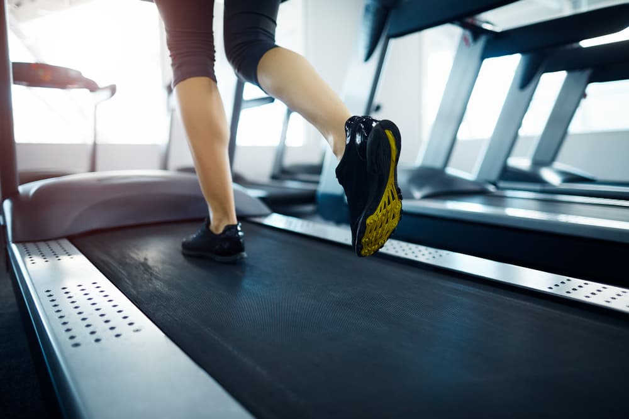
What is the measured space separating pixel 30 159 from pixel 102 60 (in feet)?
3.60

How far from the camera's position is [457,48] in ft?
9.08

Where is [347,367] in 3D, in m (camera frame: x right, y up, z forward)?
(0.04, -0.21, 0.56)

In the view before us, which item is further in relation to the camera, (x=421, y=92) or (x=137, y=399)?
(x=421, y=92)

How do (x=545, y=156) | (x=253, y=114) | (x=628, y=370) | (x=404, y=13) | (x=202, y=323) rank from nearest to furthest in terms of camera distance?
(x=628, y=370), (x=202, y=323), (x=404, y=13), (x=545, y=156), (x=253, y=114)

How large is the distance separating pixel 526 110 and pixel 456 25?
105cm

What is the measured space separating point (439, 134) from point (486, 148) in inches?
24.0

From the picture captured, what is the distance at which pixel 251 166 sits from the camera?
16.1 feet

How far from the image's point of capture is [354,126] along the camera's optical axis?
2.55 feet

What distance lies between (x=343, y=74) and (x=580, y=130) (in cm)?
291

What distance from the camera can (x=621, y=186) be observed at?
2.76 m

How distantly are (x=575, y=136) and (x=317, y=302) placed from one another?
448 cm

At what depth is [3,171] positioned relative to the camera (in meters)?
1.62

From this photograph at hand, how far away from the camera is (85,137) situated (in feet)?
12.1

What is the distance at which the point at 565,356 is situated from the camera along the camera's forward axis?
0.60m

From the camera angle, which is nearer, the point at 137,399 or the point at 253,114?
the point at 137,399

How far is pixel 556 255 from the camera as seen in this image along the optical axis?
139 centimetres

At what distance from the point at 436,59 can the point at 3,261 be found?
5871 millimetres

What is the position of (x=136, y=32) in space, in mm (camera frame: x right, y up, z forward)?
(-1667, 1664, 3898)

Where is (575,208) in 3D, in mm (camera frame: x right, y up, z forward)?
(1162, 6, 1853)

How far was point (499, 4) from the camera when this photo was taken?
1596 millimetres

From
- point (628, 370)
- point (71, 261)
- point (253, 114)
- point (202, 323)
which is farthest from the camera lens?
point (253, 114)

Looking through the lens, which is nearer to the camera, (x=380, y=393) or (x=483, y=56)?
(x=380, y=393)
